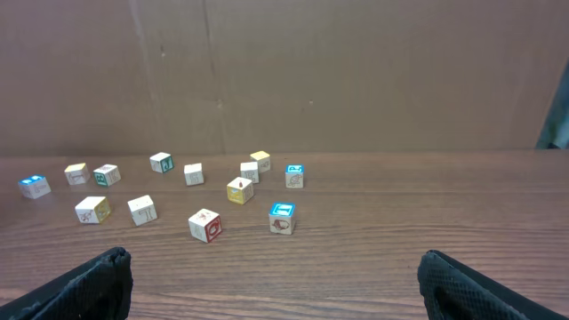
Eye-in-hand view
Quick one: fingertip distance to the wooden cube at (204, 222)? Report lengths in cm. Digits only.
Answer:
30.3
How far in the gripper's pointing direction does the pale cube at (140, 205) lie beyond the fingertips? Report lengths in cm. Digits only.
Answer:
28.3
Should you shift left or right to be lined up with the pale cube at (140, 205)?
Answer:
left
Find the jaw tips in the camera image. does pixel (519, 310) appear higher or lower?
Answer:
lower
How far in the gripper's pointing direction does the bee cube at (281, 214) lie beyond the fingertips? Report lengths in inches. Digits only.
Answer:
9.7
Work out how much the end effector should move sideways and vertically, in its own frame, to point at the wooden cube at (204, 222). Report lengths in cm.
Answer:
left 10.2, then down 16.1
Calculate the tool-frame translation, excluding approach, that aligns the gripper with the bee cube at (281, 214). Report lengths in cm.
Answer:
left 0.2, then down 15.6
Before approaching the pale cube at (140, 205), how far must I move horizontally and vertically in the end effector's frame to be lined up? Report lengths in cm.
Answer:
left 21.0, then down 16.8
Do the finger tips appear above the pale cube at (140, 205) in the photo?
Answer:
no
